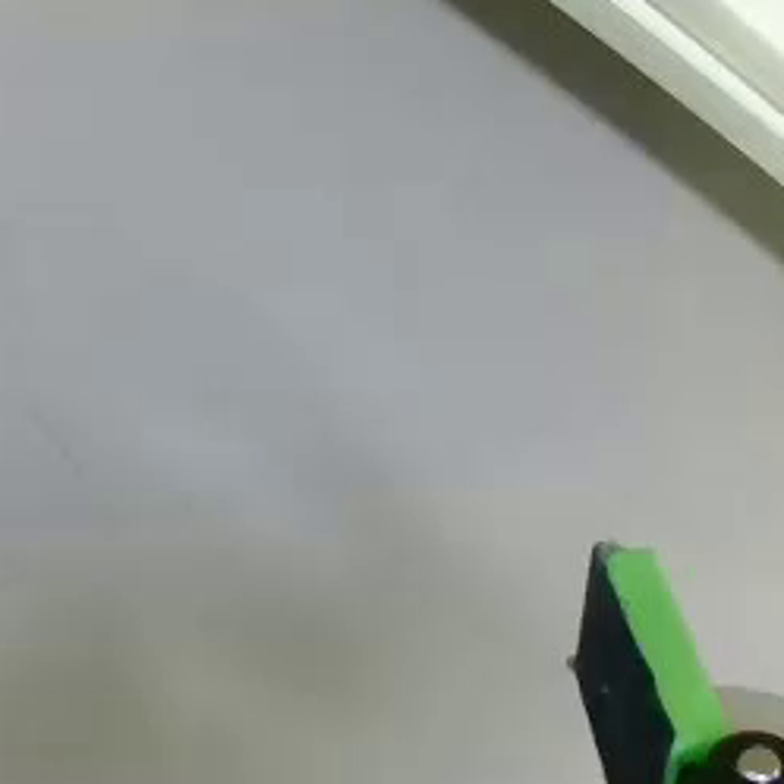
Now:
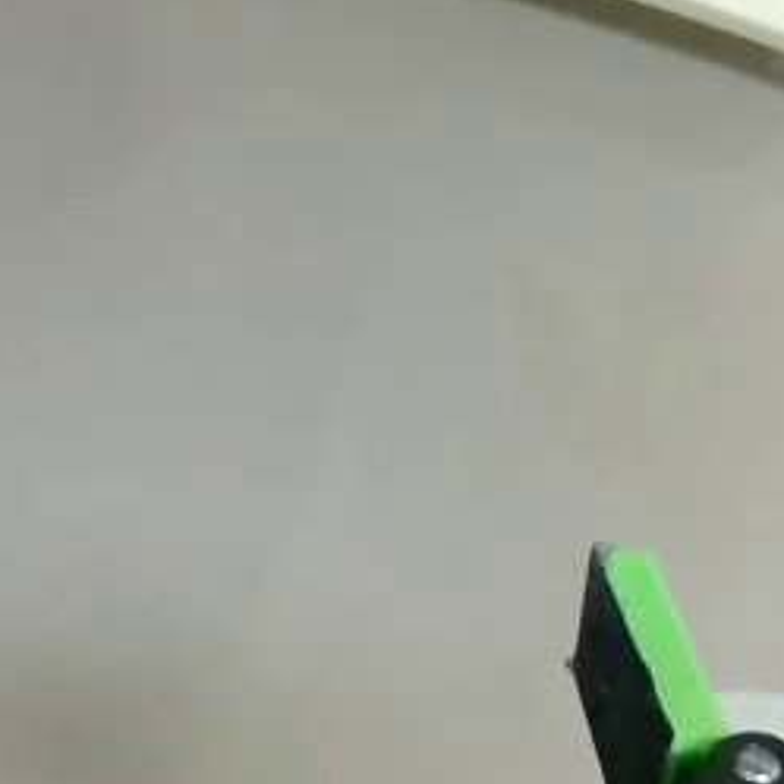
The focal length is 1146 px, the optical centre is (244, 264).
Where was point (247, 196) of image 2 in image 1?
[453, 657]
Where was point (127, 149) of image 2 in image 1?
[284, 501]
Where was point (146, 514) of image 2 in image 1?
out of view
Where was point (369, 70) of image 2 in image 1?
[735, 493]
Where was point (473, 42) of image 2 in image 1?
out of view
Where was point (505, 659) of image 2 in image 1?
out of view
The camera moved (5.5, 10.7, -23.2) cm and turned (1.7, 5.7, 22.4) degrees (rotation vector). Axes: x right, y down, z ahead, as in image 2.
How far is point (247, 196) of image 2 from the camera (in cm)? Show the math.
Match in image 1: (453, 657)
Lens distortion: too large to triangulate
Depth by eye ≈ 48.7 cm
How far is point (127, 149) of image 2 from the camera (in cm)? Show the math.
Match in image 1: (284, 501)
Lens distortion: small
Corrected for the turn = (284, 501) rotated by (-1.7, -5.7, -22.4) degrees = (267, 524)
Parallax in y = 524 − 149 = 375 px
Pixels from centre = 524 − 264 = 260 px
Depth = (focal length × move down − pixels from centre × move ahead) ÷ parallax = (1146 × 10.7 − 260 × (-23.2)) ÷ 375 = (12262.2 − (-6032)) ÷ 375 = 18294.2 ÷ 375 = 48.8 cm
